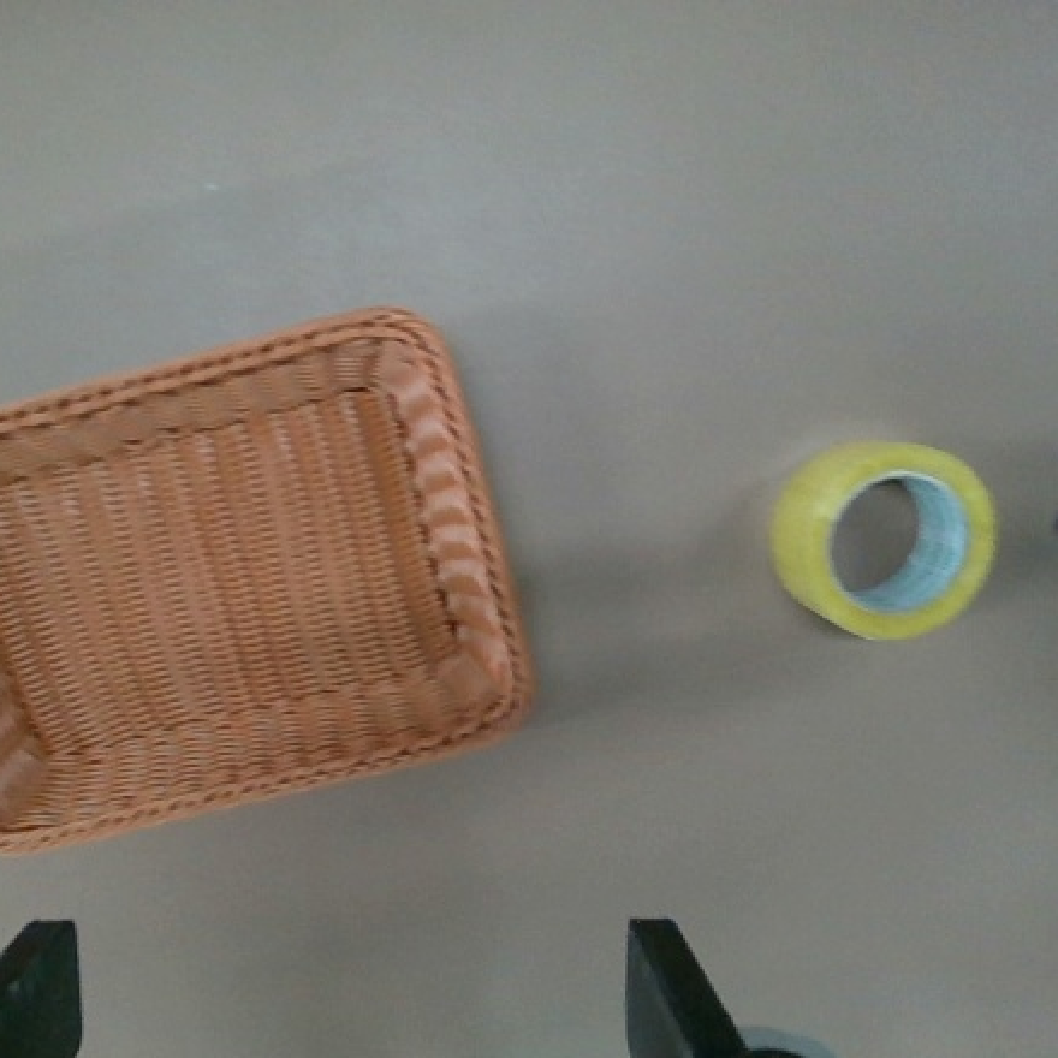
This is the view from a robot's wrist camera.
Q1. For a 20 cm opening, is the tape narrow enough? Return a boolean.
A1. True

Q2. Report the point-to-point distance between the tape at (943,575) and the brown basket at (200,583). No need to be exact.
A2. Approx. 44 cm

Q3. Guess how far the tape is from the lens. No need to be exact.
A3. Approx. 54 cm

Q4. I want to know how far the brown basket is from the camera. No need to be exact.
A4. Approx. 56 cm

